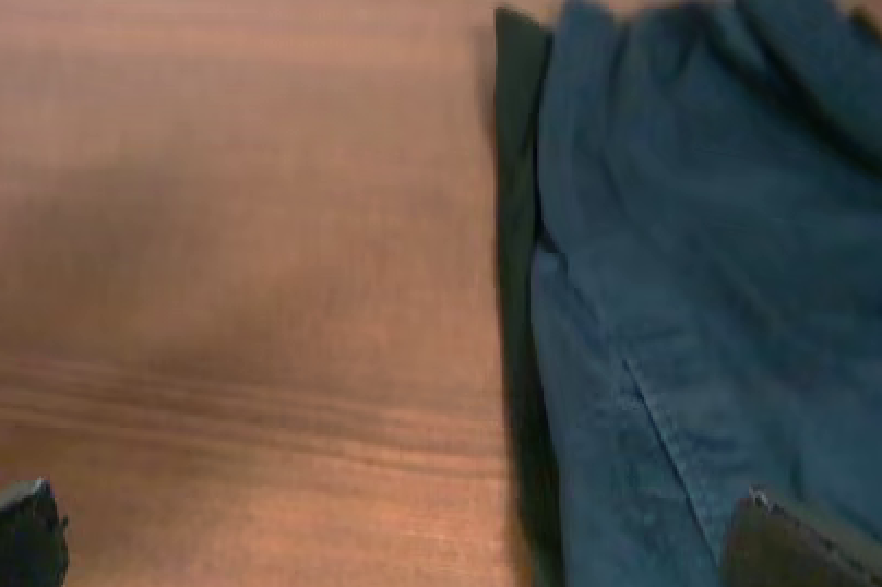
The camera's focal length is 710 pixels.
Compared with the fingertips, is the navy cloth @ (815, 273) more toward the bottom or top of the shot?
The navy cloth @ (815, 273) is nearer the top of the shot than the fingertips.
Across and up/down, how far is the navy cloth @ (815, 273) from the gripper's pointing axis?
The alignment correction needed for the navy cloth @ (815, 273) in the tool frame is 21.0cm right and 8.2cm down.
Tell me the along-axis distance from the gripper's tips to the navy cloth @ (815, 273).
Along the tool axis, the navy cloth @ (815, 273) sits beyond the tool tip by 24.9cm.
